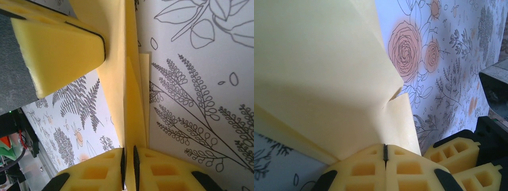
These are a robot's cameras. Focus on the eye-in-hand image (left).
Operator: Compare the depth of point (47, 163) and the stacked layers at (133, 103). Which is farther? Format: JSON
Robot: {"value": "point (47, 163)"}
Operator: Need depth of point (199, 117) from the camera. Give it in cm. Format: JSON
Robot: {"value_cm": 6.4}
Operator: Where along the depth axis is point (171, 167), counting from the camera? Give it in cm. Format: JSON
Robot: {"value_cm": 6.9}
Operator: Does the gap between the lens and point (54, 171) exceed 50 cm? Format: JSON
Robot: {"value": false}
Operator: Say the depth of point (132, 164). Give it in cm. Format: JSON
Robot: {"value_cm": 9.1}
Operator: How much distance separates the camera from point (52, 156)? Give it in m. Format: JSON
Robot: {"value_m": 0.254}
